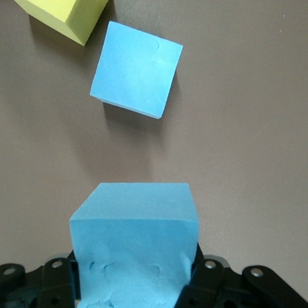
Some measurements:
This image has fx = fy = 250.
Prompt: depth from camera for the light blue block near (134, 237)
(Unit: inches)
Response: 4.5 in.

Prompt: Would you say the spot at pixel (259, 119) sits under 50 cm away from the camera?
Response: Yep.

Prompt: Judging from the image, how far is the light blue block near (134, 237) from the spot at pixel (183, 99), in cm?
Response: 17.9 cm.

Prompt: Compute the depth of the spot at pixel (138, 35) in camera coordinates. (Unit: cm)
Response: 19.5 cm.

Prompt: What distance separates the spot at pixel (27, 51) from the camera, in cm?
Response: 25.0 cm.

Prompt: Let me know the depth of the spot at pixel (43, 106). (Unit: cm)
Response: 25.7 cm.

